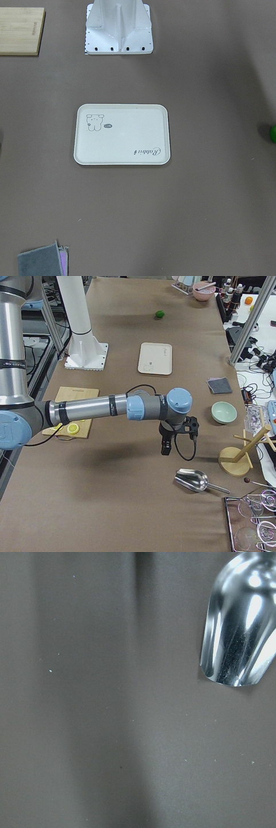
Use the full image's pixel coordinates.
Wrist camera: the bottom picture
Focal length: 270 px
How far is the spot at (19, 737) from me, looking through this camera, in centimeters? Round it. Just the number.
34
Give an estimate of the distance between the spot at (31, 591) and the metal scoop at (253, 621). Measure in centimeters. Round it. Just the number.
26
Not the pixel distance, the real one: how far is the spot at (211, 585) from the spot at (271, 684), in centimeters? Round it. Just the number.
14
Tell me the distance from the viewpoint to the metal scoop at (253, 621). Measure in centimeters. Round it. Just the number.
29
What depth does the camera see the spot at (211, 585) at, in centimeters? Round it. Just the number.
31
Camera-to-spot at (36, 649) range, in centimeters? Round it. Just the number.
33
